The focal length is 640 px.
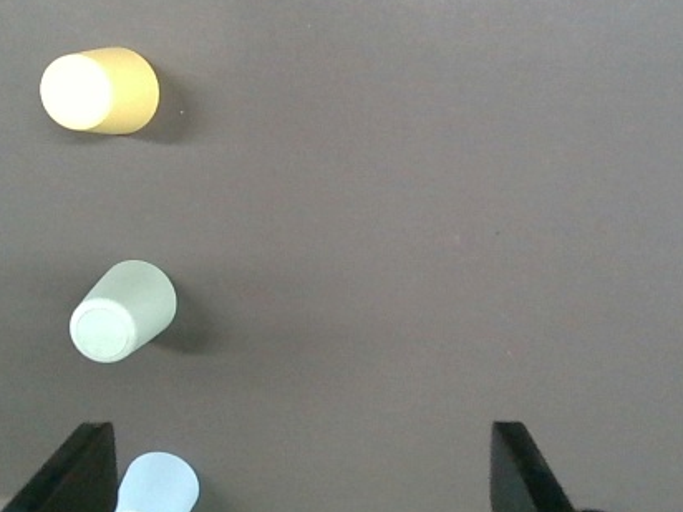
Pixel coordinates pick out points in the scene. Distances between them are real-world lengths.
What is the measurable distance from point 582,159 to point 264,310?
0.317 metres

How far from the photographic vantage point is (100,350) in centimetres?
51.7

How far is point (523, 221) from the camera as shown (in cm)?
57.6

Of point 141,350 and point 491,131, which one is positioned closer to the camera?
point 491,131

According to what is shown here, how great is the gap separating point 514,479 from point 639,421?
0.567 m

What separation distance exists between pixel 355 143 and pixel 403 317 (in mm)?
168

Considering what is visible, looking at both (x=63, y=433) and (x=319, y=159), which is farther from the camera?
(x=63, y=433)

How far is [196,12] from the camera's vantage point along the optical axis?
1.753 ft

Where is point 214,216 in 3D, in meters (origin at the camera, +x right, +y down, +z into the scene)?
(-0.116, -0.037, 0.582)

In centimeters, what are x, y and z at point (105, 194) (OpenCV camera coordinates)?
(-21.6, -5.6, 58.0)

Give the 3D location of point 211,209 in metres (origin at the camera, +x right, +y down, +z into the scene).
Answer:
(-0.118, -0.043, 0.580)

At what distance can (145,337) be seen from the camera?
54.6 centimetres

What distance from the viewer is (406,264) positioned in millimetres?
589

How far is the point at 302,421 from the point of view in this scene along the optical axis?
0.635 metres

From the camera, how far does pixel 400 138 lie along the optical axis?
0.559 metres

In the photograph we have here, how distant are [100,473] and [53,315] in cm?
51.6

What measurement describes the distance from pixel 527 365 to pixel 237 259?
0.290 m

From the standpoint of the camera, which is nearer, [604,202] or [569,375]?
[604,202]

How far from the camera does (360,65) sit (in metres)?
0.543

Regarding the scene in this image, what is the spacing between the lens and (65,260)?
597mm

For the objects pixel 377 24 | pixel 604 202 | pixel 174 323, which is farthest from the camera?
pixel 174 323

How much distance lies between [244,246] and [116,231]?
0.391ft

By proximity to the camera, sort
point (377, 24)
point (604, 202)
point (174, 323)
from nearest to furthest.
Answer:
point (377, 24) → point (604, 202) → point (174, 323)
